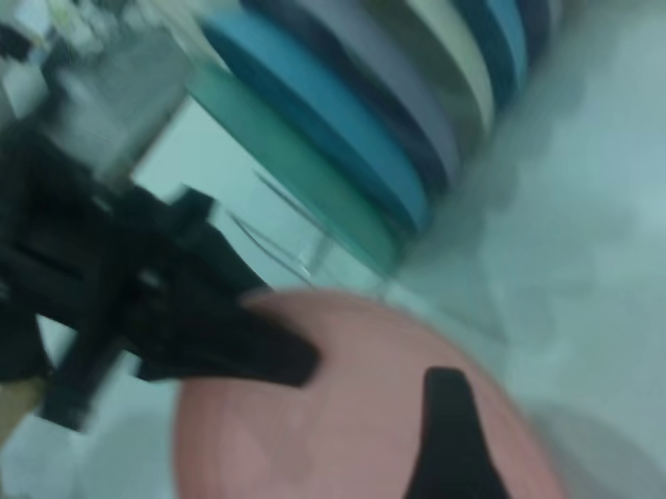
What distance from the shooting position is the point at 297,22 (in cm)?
32.0

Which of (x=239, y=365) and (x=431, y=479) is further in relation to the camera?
(x=239, y=365)

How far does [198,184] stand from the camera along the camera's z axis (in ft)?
2.450

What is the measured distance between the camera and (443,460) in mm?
91

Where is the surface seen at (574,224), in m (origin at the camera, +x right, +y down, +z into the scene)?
(0.154, -0.019, 0.396)

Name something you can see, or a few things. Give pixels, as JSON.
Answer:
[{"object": "plate", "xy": [343, 436]}]

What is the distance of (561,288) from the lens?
0.384m

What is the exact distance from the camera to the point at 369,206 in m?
0.398

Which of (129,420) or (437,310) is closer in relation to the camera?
(437,310)

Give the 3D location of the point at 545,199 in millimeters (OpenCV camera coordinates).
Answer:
(143, -37, 418)

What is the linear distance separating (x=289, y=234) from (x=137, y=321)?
0.299 m

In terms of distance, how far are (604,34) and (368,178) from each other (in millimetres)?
215

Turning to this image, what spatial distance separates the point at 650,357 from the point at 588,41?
0.235m

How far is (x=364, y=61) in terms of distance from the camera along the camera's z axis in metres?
0.326

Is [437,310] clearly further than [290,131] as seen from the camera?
Yes

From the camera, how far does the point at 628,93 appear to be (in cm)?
41.1

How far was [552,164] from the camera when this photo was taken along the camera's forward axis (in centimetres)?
42.6

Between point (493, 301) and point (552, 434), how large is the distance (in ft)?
0.300
